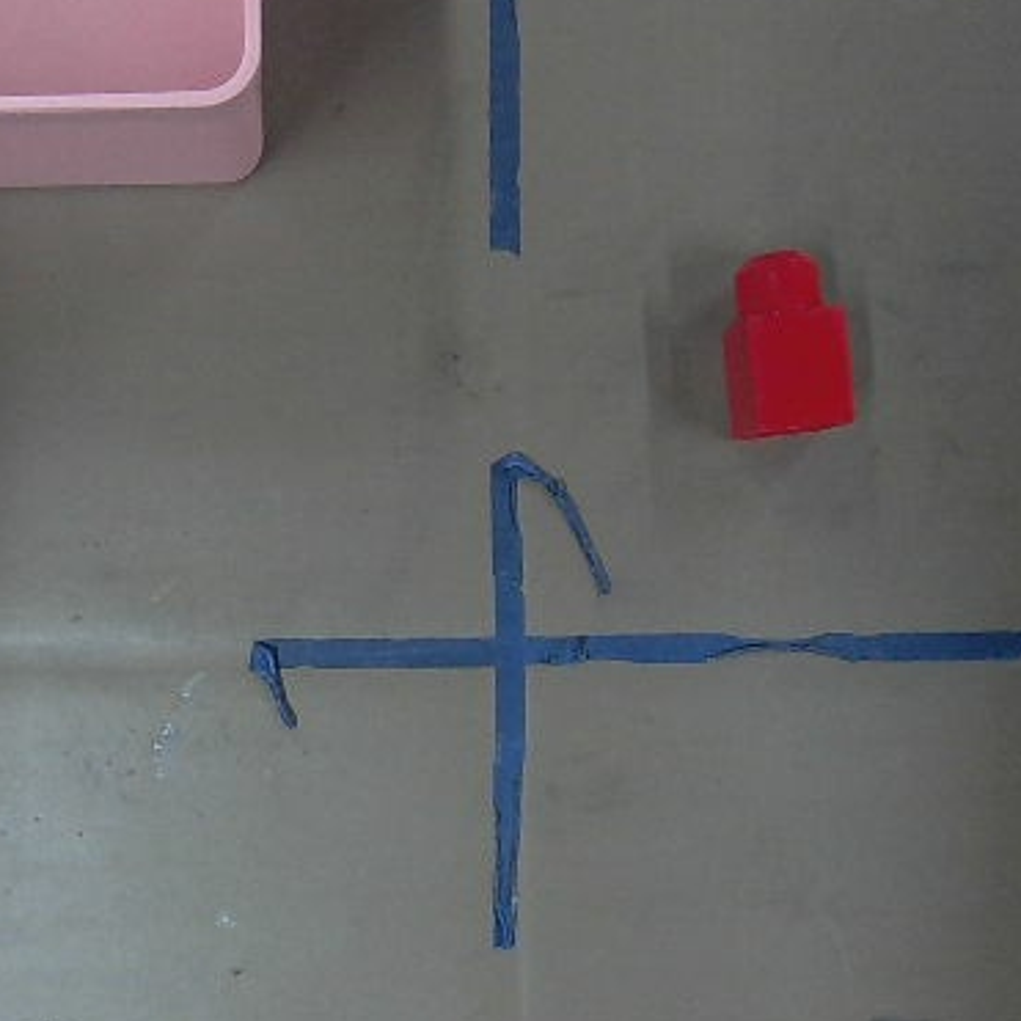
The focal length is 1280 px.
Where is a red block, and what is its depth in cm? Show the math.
Location: (788, 348)
Opposite edges: (774, 254), (796, 432)
Apparent size = √((796 - 774)² + (432 - 254)²) = 179 px
True size ≈ 5.8 cm
Depth = focal length · true size / apparent size = 1280 · 5.8 / 179 = 41.5 cm
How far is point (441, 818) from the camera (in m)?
0.441
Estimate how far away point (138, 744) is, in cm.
44.1
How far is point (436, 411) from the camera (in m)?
0.434
